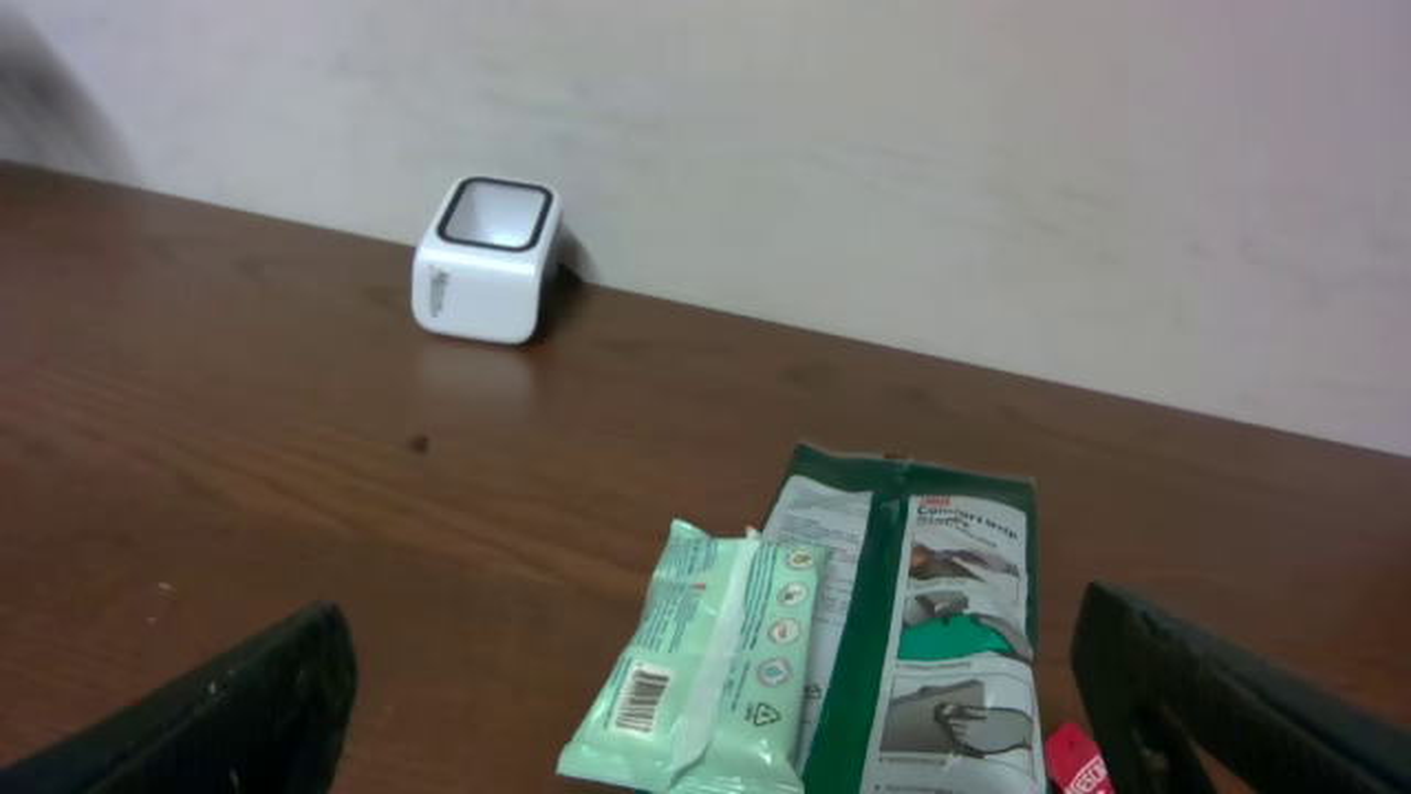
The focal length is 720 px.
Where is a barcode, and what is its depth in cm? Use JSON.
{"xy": [649, 680], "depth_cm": 26.5}
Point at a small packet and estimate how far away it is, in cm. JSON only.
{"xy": [688, 731], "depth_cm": 24.5}
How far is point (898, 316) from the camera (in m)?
0.604
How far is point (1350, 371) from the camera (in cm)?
56.2
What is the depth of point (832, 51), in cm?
51.4
